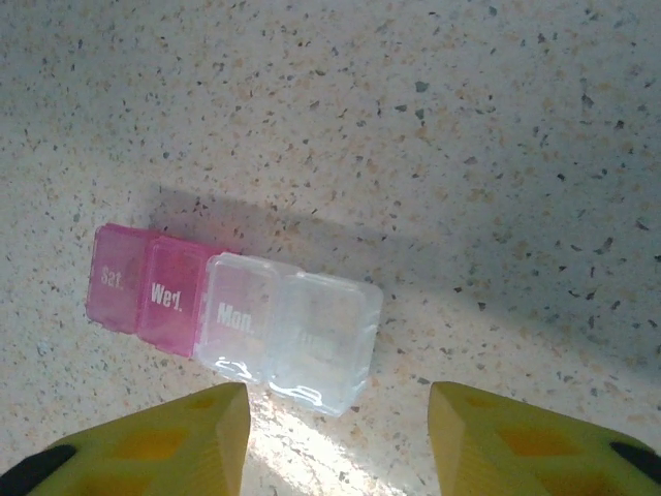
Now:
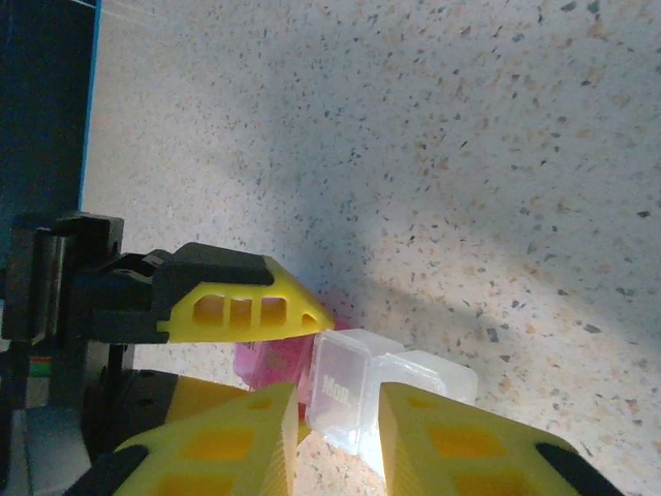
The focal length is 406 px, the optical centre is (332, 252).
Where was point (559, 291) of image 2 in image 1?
[398, 350]
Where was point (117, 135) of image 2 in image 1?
out of view
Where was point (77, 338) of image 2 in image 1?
out of view
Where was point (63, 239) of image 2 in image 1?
moved
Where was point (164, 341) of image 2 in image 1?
moved
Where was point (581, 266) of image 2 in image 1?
[415, 329]
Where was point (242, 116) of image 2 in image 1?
[49, 135]
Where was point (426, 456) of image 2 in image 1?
on the gripper
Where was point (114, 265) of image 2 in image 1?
moved
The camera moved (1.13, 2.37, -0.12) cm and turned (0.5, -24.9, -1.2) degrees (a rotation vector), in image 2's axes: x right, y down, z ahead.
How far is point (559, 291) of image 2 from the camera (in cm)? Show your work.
Same point in image 1: (398, 350)
Lens distortion: small
With the camera's turn undone = (398, 350) rotated by (-0.5, 24.9, 1.2) degrees = (605, 377)
Parallax in y = 377 - 291 = 86 px
Pixels from centre = 377 - 252 = 125 px
Depth = (focal length · move down - pixels from centre · move ahead) / parallax = (406 · 2.37 - 125 · (-0.12)) / 86 = (962.22 - (-15)) / 86 = 977.22 / 86 = 11.4 cm
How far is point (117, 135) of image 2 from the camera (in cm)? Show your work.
Same point in image 1: out of view, so can't triangulate
Estimated depth ≈ 45.1 cm
